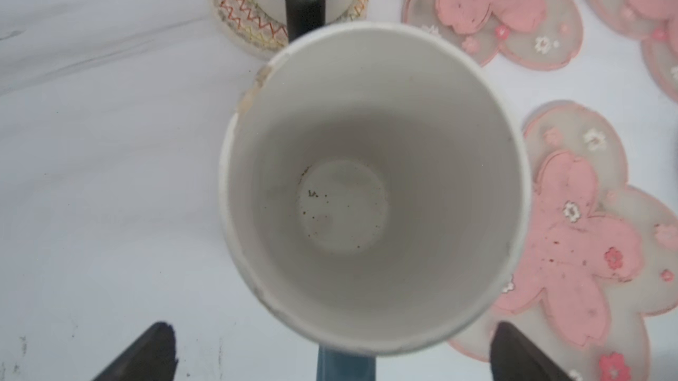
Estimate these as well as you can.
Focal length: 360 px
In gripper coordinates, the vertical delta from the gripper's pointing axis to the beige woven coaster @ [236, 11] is 5.7 cm up.
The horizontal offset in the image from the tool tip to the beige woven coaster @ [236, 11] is 5.6 cm to the left.
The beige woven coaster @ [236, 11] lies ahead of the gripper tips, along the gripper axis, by 16.8 cm.
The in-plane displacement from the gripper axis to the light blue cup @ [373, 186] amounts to 2.5 cm to the right and 2.2 cm down.
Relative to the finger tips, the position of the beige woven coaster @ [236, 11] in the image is higher.
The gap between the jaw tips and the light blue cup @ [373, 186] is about 11.2 cm.
